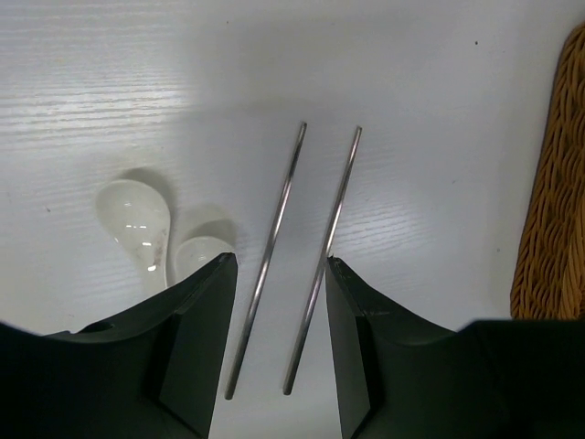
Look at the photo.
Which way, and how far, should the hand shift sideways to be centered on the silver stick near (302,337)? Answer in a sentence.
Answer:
Centering the tool tip on the silver stick near (302,337) calls for a sideways translation of 14mm right.
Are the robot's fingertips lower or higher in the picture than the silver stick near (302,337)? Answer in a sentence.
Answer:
In the picture, the robot's fingertips appear higher than the silver stick near (302,337).
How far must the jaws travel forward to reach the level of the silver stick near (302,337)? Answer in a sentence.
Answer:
To be level with the silver stick near (302,337), the gripper must still advance 35mm.
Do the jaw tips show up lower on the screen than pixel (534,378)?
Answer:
No.
